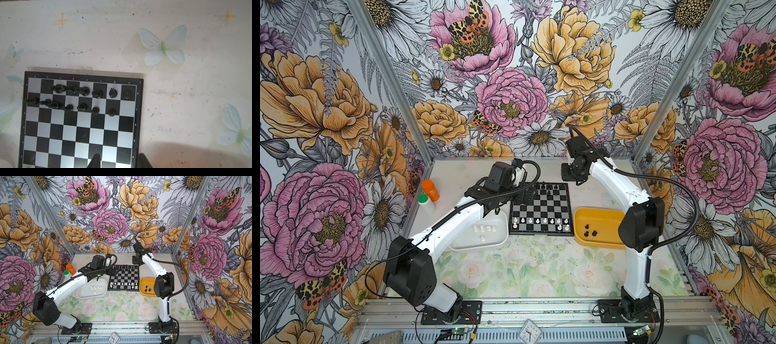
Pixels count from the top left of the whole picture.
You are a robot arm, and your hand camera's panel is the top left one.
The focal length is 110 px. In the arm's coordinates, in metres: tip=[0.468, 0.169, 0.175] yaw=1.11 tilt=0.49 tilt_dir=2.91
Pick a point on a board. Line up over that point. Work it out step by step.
Board: pixel (83, 134)
Spot straight below the gripper: (126, 121)
Offset right in the image ≈ -0.094 m
Offset up in the image ≈ -0.028 m
Image right, in the arm's axes = (cos(yaw), sin(yaw)) = (cos(1.11), sin(1.11)) = (0.445, 0.896)
Image up, in the arm's axes = (-sin(yaw), cos(yaw)) = (-0.896, 0.445)
Move = offset right · image right + offset up · image up = -0.094 · (0.445, 0.896) + (-0.028) · (-0.896, 0.445) = (-0.017, -0.097) m
Target = tip + move = (0.468, 0.169) + (-0.017, -0.097) = (0.451, 0.072) m
Distance to move = √((-0.017)² + (-0.097)²) = 0.098 m
Lined up before moving (within 0.02 m)? 0.098 ≥ 0.02, so no
